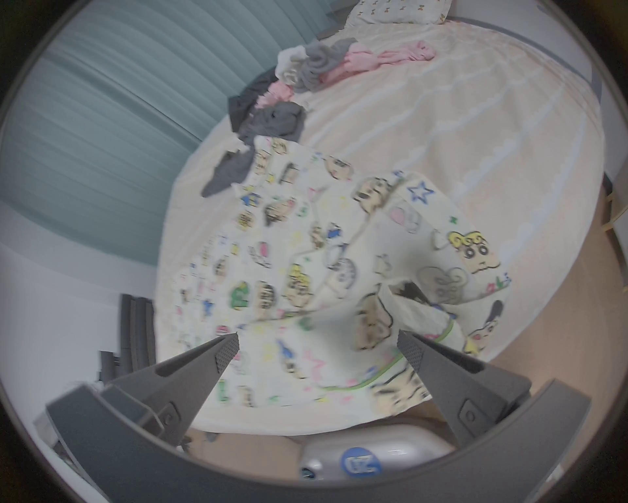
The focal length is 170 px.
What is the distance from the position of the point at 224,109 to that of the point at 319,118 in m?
1.308

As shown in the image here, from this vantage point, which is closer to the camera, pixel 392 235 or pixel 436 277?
pixel 436 277

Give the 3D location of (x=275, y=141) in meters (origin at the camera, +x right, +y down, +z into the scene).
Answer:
(-0.070, -0.201, 0.273)

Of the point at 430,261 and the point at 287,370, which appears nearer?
the point at 430,261

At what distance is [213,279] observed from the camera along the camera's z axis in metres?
0.302

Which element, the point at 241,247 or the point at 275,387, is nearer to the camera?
the point at 275,387

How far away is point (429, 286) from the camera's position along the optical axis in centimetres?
12.4

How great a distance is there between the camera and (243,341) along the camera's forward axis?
19.5 cm

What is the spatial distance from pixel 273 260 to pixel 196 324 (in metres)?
0.252

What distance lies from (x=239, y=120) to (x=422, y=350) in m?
0.710

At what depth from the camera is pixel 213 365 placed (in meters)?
0.062

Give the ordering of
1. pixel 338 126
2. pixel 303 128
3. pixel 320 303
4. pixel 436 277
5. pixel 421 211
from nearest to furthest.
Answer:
pixel 436 277 < pixel 421 211 < pixel 320 303 < pixel 338 126 < pixel 303 128

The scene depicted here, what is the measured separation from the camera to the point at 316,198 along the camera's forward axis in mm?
197

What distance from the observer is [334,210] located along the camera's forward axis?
0.181 metres

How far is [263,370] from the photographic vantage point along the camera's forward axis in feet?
0.557

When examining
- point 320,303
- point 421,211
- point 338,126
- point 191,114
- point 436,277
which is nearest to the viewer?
point 436,277

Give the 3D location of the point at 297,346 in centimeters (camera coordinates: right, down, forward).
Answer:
(-1.5, 8.8, 14.3)

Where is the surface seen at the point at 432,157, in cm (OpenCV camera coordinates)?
(13.8, -10.9, 15.5)

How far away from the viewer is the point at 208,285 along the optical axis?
1.017 ft

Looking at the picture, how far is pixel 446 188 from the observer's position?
0.141 meters

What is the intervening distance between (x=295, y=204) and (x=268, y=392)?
251mm

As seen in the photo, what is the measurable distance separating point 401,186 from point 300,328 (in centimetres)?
17.3

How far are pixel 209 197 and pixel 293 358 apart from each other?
0.493 meters
